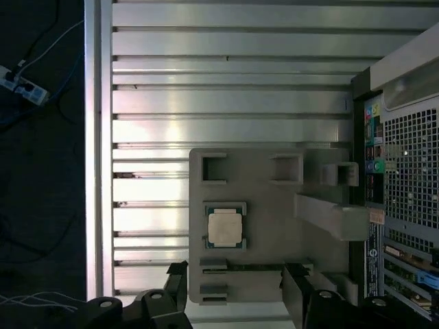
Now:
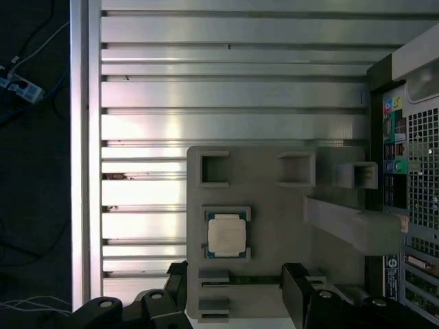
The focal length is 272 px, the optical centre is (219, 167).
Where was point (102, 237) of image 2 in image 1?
[113, 230]
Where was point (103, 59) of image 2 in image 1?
[114, 70]
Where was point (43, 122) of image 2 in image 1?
[48, 123]
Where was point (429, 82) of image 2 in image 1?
[401, 92]
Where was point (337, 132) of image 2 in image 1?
[324, 135]
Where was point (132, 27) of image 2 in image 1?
[140, 41]
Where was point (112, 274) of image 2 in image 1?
[122, 263]
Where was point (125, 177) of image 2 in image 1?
[134, 176]
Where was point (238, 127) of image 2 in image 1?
[235, 131]
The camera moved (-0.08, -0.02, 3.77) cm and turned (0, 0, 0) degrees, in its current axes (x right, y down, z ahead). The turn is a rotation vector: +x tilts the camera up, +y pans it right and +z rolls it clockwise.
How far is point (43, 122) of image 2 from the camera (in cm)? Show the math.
In image 1: (48, 123)
Lens distortion: small
Without the rotation = (48, 123) rotated by (0, 0, 0) degrees = (48, 123)
Parallax in x = 48 - 43 = 5 px, too small to triangulate
Estimated depth ≈ 111.4 cm
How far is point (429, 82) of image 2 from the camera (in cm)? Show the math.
In image 1: (401, 92)
Lens distortion: small
Without the rotation = (401, 92) rotated by (0, 0, 0) degrees = (401, 92)
Parallax in x = 401 - 429 = -28 px
Pixels from centre = 401 - 219 = 182 px
Depth = (focal length × move right - pixels from centre × move ahead) / parallax = (272 × (-0.08) - 182 × 3.77) / (-28) = (-21.76 - 686.14) / (-28) = -707.9 / (-28) = 25.3 cm
